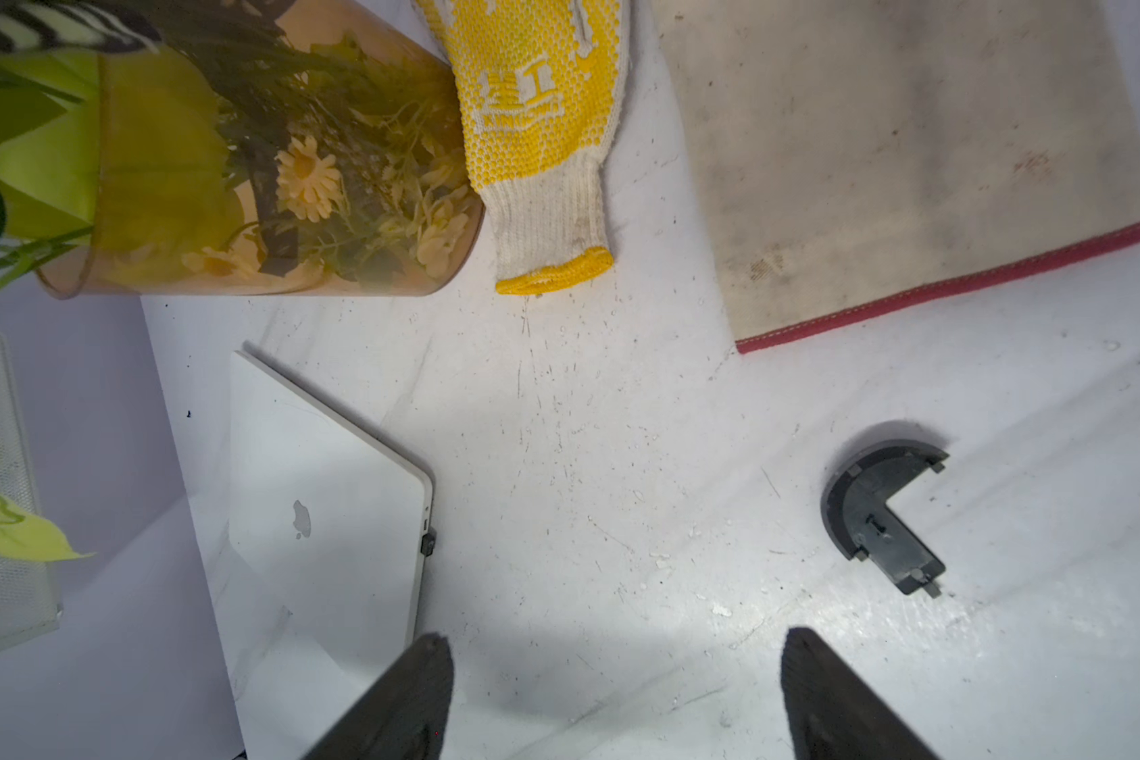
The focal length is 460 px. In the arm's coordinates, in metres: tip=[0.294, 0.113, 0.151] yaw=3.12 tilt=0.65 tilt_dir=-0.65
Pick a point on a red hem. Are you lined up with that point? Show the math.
Red hem: at (1116, 240)
Spot straight below the gripper: (767, 487)
Offset right in the picture: about 0.102 m
Offset up in the picture: about 0.091 m
Picture right, in the arm's axes = (cos(yaw), sin(yaw)) = (cos(3.12), sin(3.12)) = (-1.000, 0.022)
Picture up, in the arm's axes = (-sin(yaw), cos(yaw)) = (-0.022, -1.000)
Move = offset right * picture right + offset up * picture up = 0.102 * (-1.000, 0.022) + 0.091 * (-0.022, -1.000) = (-0.104, -0.089) m
Goal = tip + move = (0.294, 0.113) + (-0.104, -0.089) = (0.190, 0.024) m
Length of the move = sqrt((-0.104)^2 + (-0.089)^2) = 0.137 m
Lined up (within 0.02 m)? 0.137 >= 0.02, so no
